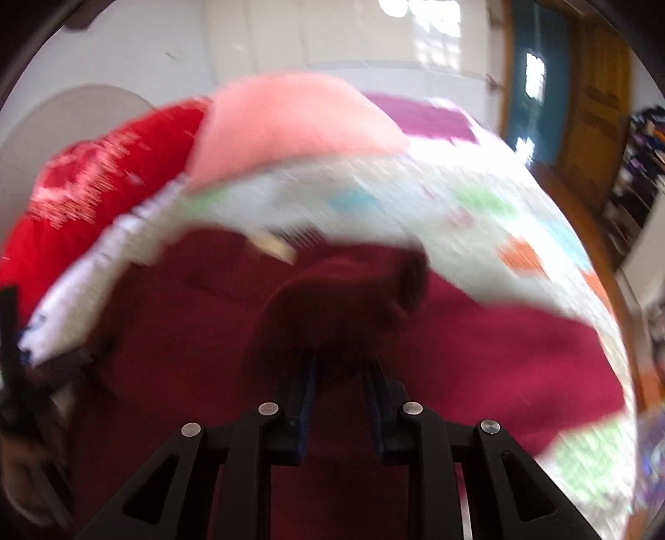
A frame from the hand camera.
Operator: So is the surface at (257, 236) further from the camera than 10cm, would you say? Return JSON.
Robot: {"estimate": true}
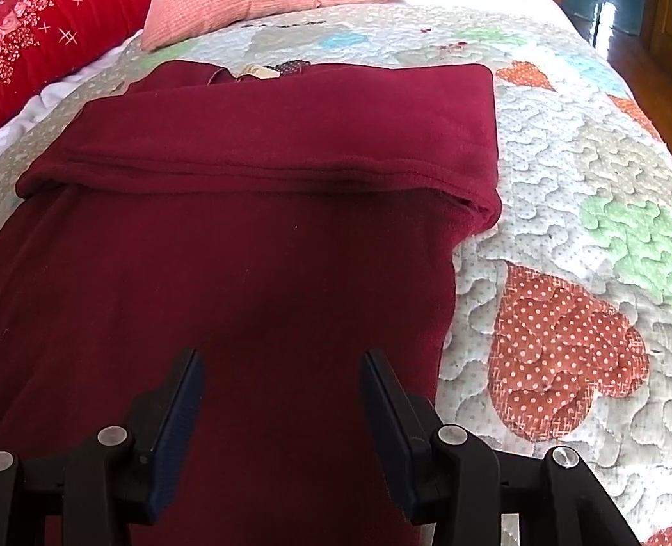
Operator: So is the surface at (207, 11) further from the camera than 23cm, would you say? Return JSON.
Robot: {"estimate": true}
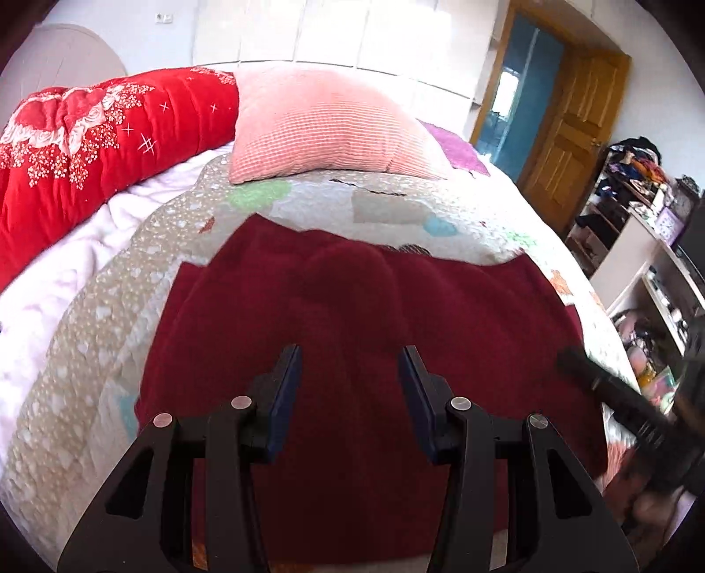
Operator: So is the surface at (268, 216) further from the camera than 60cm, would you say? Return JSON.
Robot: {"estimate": false}
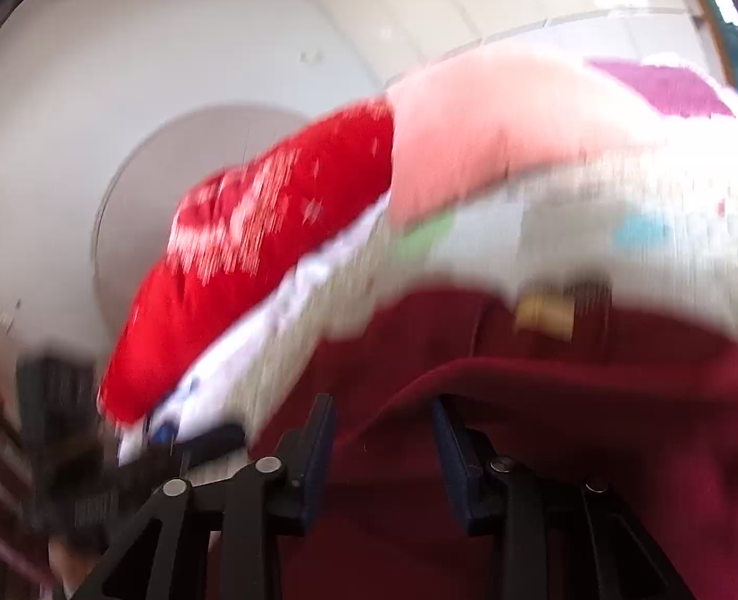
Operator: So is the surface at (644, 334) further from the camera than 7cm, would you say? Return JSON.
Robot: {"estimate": true}
